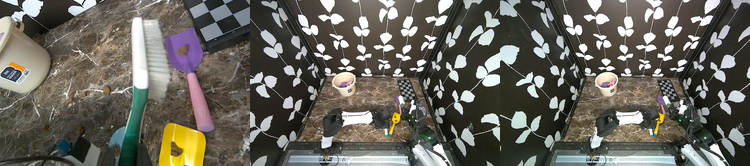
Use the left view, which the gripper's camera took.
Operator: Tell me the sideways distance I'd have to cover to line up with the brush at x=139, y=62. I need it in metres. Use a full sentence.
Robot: The left-right offset of the brush at x=139, y=62 with respect to the end effector is 0.011m to the right.
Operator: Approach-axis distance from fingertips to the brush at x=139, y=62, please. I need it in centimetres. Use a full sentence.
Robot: Only counting the approach direction, the brush at x=139, y=62 is forward of the fingertip plane by 5.3cm.
